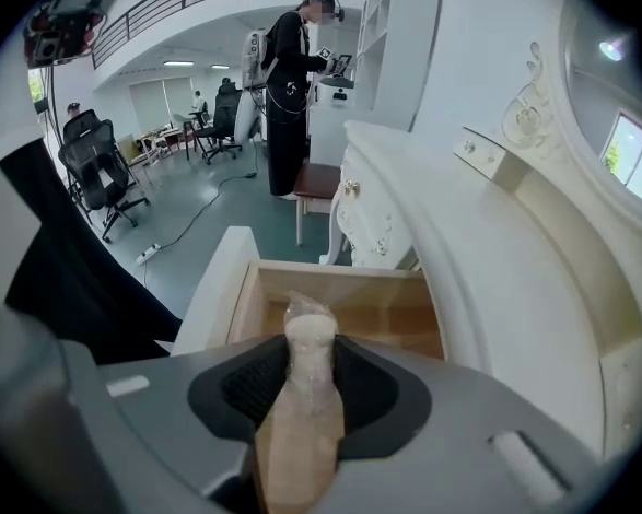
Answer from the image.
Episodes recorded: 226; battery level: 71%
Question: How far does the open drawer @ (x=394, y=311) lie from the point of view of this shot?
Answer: approx. 20 cm

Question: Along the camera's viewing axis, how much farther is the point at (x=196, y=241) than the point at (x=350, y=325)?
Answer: approx. 82 cm

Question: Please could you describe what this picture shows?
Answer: A gripper holds an object wrapped in clear plastic by an open drawer of a white dressing table, while a person in dark clothes stands in the room beyond with a device in their hands.

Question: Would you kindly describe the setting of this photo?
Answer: It is a bright indoor room that looks like an office or workspace, with a grey-green floor and desks in the background.

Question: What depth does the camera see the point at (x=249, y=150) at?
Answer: approx. 205 cm

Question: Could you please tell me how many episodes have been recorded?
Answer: 226 episodes have been recorded.

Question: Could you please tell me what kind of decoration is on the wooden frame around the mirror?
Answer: It has a raised, carved ornament with curling, floral-looking shapes.

